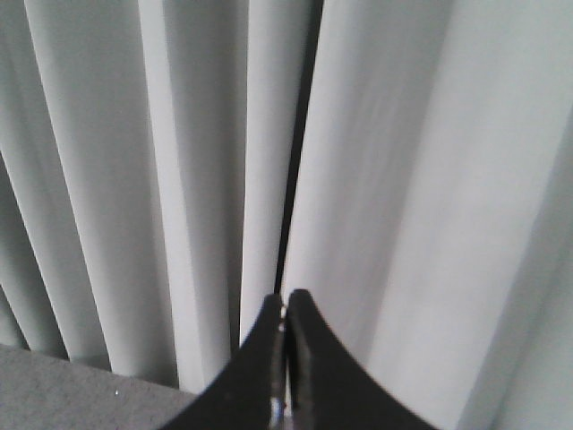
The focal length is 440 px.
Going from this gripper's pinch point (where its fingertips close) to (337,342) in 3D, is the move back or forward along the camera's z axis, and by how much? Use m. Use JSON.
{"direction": "back", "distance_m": 0.031}

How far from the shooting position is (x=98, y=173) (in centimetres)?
49.1

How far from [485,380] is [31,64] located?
1.930ft

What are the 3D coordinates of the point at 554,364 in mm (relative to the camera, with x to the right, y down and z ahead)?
(289, 170, 475)

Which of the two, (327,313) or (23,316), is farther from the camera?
(23,316)

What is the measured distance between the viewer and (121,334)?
619 millimetres

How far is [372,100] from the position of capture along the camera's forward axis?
356 mm

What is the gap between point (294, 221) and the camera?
429 mm

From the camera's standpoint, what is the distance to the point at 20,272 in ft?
2.080

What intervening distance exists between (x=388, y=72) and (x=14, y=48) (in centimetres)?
38.5

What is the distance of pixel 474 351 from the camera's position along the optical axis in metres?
0.457

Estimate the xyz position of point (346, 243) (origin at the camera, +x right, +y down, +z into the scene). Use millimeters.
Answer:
(63, 38, 438)

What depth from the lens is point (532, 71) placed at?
0.317m

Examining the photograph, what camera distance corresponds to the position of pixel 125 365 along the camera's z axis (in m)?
0.655

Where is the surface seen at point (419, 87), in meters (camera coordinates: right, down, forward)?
(0.110, -0.095, 0.358)

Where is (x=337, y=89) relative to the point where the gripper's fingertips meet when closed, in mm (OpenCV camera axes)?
(39, -122, 228)

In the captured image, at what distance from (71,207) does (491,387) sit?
1.792 feet

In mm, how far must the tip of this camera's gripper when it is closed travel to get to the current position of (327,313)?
393

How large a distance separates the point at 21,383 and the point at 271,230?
480mm

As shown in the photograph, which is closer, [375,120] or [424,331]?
[375,120]

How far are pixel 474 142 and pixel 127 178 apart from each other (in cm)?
36.7

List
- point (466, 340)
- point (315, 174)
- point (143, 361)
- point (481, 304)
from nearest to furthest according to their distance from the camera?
point (315, 174), point (481, 304), point (466, 340), point (143, 361)

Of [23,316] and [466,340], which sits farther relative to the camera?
[23,316]

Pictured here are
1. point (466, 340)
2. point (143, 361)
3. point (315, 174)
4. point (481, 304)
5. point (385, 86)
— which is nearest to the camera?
point (385, 86)

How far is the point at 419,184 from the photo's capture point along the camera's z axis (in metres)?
0.404

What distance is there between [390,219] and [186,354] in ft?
1.149

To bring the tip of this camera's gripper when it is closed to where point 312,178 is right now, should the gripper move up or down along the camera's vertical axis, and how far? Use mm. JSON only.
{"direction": "up", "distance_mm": 55}
